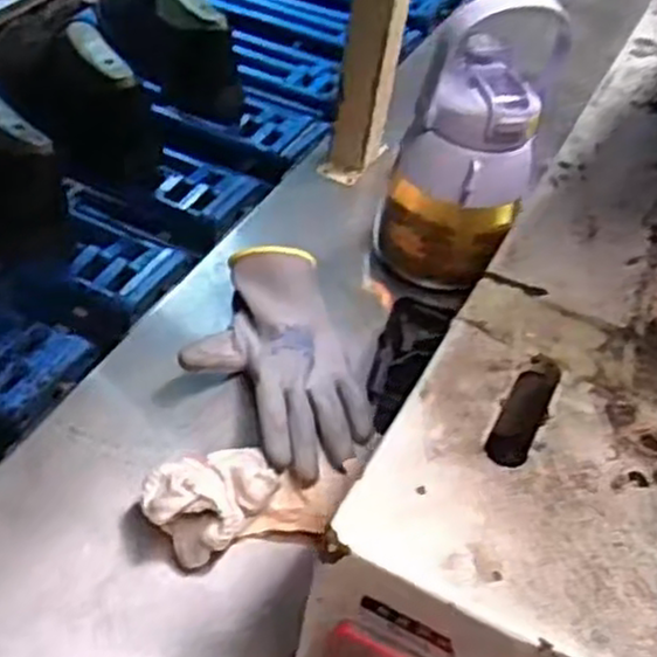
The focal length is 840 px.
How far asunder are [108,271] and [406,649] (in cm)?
47.1

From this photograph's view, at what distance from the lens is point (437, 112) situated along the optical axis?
0.645 m

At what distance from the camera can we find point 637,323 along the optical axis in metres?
0.482

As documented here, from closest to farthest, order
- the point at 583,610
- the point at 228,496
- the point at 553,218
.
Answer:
1. the point at 583,610
2. the point at 228,496
3. the point at 553,218

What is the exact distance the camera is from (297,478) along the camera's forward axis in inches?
21.20

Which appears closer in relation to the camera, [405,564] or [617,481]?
[405,564]

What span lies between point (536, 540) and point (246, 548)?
212 mm

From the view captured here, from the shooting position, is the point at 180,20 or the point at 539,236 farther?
the point at 180,20

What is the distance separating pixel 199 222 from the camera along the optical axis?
31.27 inches

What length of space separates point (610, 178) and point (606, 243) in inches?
3.29

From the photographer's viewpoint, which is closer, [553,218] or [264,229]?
[553,218]

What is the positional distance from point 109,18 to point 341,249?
0.495 meters

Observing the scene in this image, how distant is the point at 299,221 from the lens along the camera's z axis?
0.799m

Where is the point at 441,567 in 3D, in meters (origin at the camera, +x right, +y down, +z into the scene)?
(0.046, 0.098, 0.345)

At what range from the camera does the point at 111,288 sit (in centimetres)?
71.8

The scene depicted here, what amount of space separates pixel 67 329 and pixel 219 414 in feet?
0.556

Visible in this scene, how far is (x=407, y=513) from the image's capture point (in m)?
0.363

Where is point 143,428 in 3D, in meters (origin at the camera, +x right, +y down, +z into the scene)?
(-0.129, 0.069, 0.574)

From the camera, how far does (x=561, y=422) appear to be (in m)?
0.415

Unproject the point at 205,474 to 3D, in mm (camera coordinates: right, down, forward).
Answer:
(-74, 88, 500)

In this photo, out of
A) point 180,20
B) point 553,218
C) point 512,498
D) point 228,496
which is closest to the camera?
point 512,498

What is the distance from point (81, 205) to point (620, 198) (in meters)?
0.474

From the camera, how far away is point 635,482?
1.296ft
